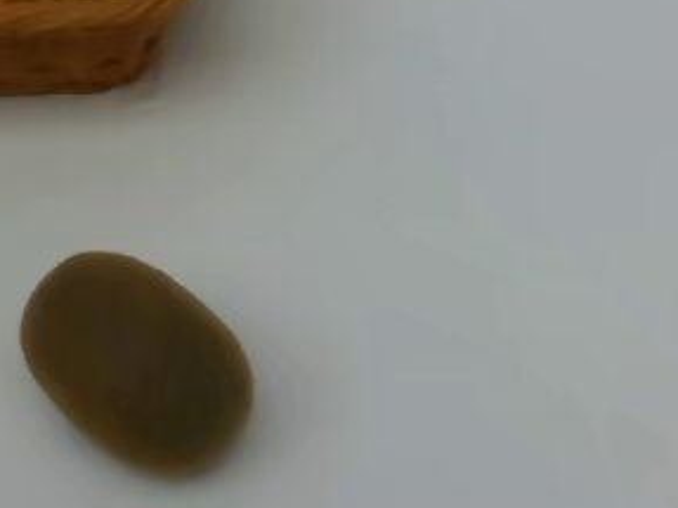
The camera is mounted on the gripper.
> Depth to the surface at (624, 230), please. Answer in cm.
50.7 cm.
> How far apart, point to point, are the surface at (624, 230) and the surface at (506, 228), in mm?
40 mm or so.
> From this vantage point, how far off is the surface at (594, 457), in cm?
Roughly 44.5 cm from the viewpoint.
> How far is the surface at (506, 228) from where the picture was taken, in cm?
Around 50.9 cm.
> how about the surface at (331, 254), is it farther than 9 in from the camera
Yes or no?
Yes
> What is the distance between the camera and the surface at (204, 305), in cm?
Close to 44.1 cm.
